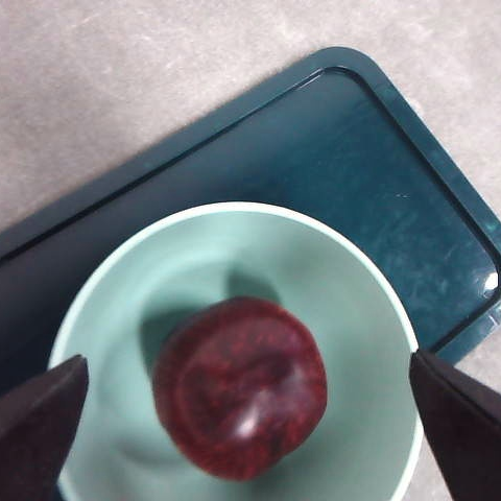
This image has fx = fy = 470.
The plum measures 2.3 in across.
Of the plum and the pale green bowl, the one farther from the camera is the pale green bowl.
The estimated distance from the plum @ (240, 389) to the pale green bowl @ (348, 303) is 2.2 in.
